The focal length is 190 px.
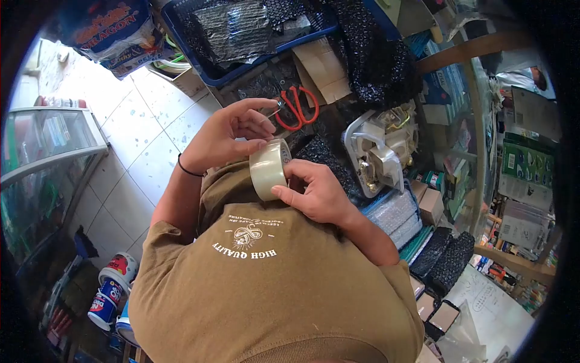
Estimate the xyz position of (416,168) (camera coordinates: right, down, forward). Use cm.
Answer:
(52.6, -6.2, 59.1)

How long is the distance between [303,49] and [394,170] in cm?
38.4

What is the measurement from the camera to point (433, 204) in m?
0.46

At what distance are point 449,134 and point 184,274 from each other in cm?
83.5

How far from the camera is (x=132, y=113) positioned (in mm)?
870

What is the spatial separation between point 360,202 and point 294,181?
38.7 centimetres

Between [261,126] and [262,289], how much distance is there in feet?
0.72

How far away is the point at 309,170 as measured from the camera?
0.24 meters

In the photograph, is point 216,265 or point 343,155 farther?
point 343,155

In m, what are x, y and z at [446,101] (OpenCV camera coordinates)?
(0.478, -0.244, 0.338)

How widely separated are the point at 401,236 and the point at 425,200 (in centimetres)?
15.2

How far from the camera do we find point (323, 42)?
1.154 ft

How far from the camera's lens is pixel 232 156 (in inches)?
9.31

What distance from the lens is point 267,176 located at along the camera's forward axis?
255mm

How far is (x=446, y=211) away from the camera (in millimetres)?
618

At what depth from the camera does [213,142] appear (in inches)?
8.63

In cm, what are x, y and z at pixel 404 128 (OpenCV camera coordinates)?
(33.8, -15.5, 41.7)

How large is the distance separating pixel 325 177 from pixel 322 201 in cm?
3.1

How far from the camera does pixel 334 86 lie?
38.1 centimetres
